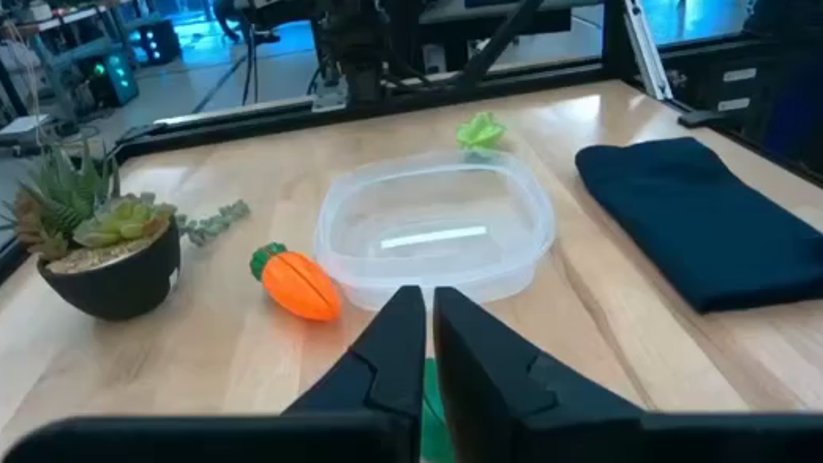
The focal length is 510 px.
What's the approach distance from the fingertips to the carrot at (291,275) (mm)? 228 mm in the pointing direction.
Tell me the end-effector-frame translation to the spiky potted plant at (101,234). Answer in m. Shift 0.219 m to the left, 0.079 m down and 0.252 m forward.
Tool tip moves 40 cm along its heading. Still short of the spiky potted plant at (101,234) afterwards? No.
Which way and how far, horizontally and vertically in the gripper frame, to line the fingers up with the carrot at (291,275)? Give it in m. The alignment correction needed for the carrot at (291,275) in the gripper's own frame is 0.076 m to the left and 0.100 m down.
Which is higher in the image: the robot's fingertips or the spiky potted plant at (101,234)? The spiky potted plant at (101,234) is higher in the image.
